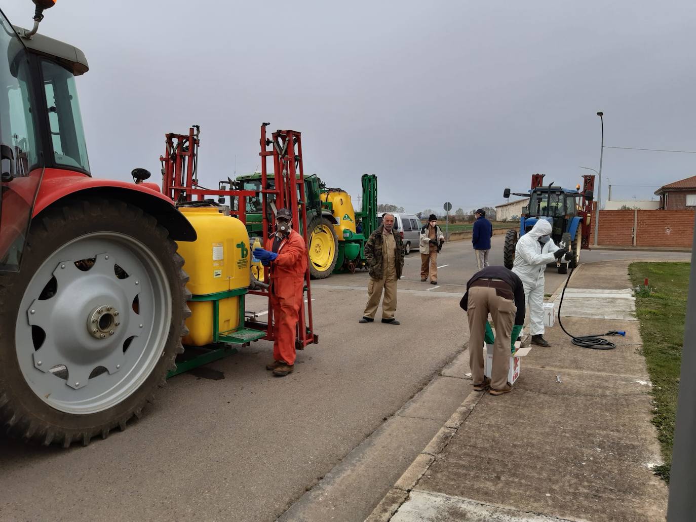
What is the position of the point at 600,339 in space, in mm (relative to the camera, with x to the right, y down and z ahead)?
(3320, 1041, 6996)

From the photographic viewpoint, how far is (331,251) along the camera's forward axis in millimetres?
15078

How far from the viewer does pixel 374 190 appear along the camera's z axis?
661 inches

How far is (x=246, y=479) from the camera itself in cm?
352

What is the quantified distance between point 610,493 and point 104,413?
135 inches

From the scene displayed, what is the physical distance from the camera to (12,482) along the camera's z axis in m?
3.35

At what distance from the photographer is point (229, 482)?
3.47 metres

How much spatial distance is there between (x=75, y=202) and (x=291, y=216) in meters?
2.58

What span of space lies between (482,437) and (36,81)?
4094mm

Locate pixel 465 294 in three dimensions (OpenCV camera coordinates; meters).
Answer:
(1.19, 0.34, 5.39)

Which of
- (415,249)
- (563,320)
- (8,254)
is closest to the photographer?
(8,254)

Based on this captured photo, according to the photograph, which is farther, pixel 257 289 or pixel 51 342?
pixel 257 289

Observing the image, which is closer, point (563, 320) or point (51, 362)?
point (51, 362)

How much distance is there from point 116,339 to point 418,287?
9.95 m

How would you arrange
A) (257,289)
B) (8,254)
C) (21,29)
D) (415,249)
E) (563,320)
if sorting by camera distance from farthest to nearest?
(415,249), (563,320), (257,289), (21,29), (8,254)

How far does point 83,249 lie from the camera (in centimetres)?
382

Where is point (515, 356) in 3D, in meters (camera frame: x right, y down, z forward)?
(1.64, 0.94, 5.21)

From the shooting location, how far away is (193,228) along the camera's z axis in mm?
4668

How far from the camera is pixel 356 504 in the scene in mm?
3268

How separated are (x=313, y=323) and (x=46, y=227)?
560 cm

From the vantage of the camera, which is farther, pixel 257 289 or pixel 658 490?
pixel 257 289

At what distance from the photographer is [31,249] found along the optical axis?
3.31 meters

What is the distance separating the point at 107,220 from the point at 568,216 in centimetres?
1601
